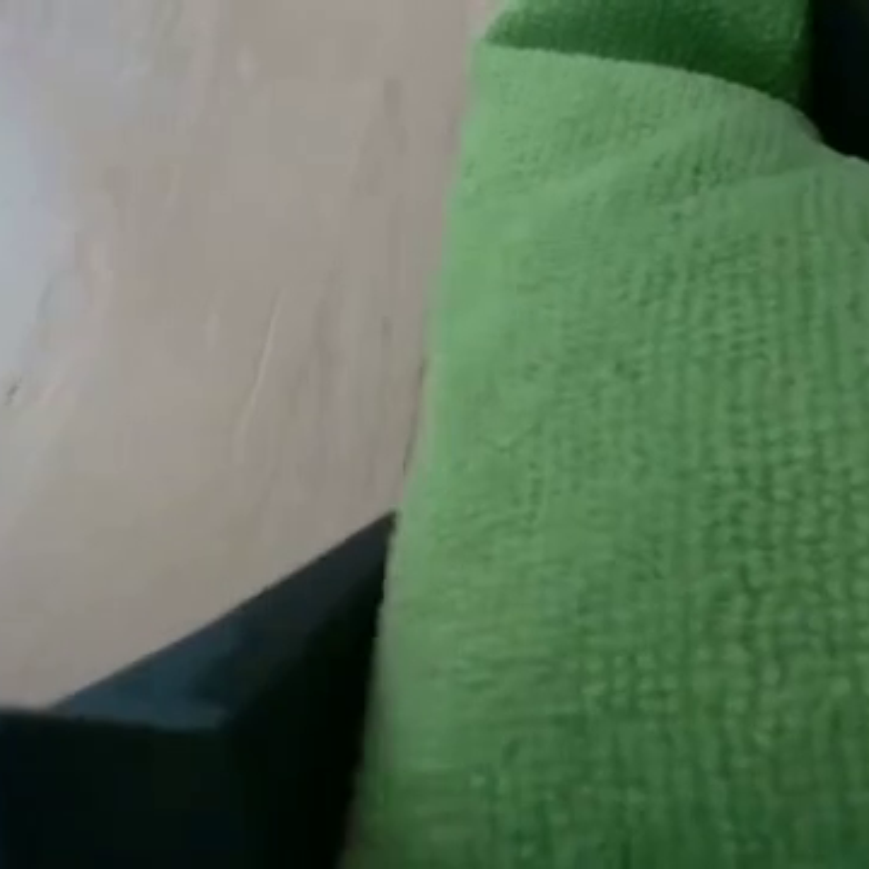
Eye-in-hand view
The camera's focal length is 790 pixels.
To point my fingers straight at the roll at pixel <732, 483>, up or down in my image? up
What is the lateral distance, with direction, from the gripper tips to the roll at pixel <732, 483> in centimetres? right 0.8 cm
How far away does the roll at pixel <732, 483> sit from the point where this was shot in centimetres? 7.5 cm
